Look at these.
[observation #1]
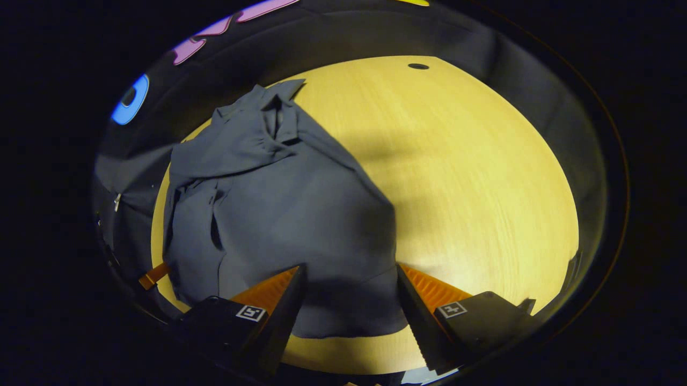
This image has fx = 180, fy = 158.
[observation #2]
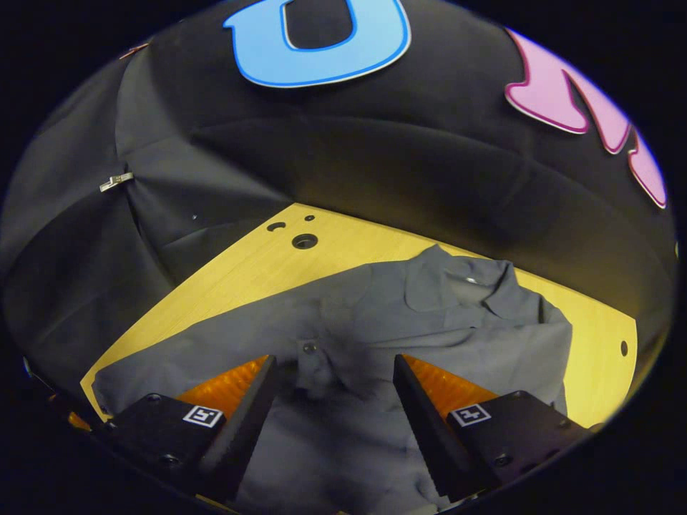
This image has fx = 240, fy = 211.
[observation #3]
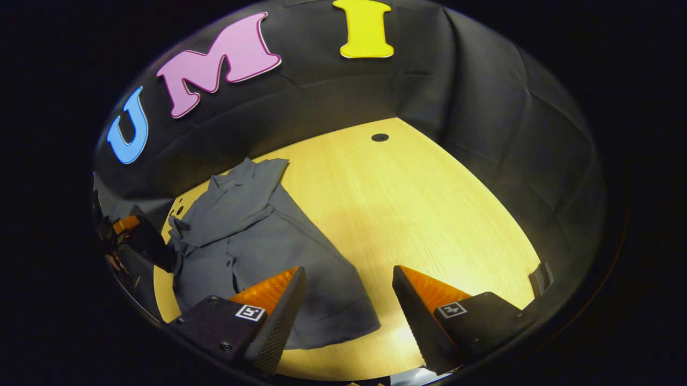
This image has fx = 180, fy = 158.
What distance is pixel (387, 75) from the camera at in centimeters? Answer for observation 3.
Roughly 41.0 cm.
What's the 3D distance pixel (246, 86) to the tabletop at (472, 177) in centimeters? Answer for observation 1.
62.6 cm
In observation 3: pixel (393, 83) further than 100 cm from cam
no
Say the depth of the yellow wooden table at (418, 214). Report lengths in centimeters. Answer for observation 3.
That's 30.1 cm.
